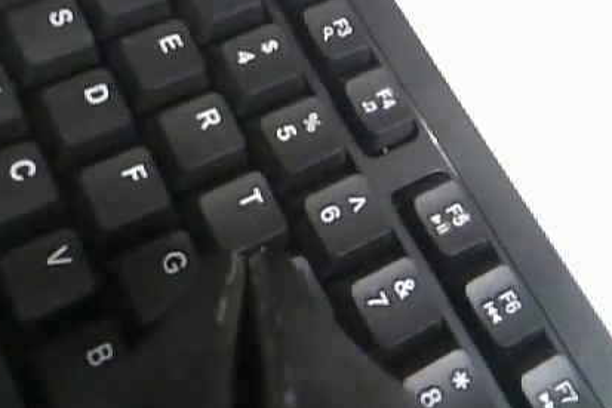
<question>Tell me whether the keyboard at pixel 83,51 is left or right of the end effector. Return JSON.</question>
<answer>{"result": "left"}</answer>
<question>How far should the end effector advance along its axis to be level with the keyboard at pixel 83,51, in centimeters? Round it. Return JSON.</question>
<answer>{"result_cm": 5}</answer>
